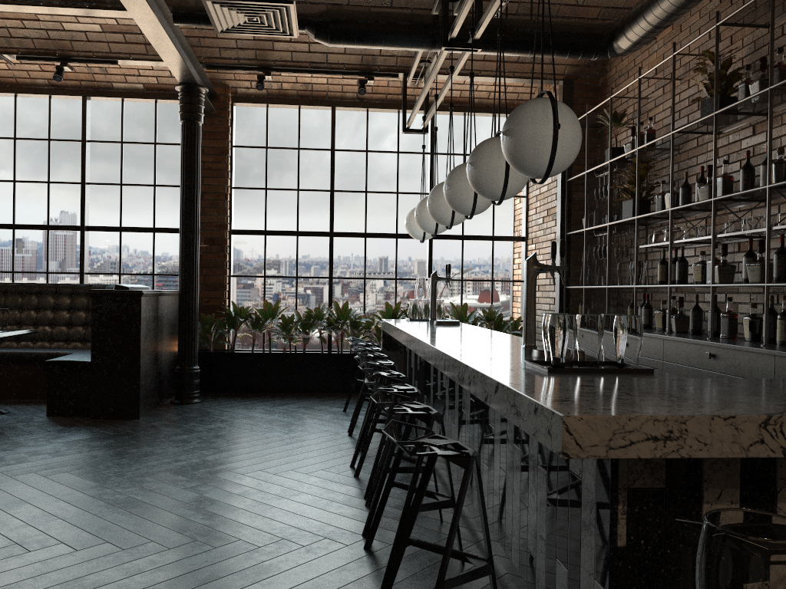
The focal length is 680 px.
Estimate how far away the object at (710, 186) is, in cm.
481.2
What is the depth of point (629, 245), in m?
6.251
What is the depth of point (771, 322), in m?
4.125
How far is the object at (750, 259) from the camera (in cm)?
437.3
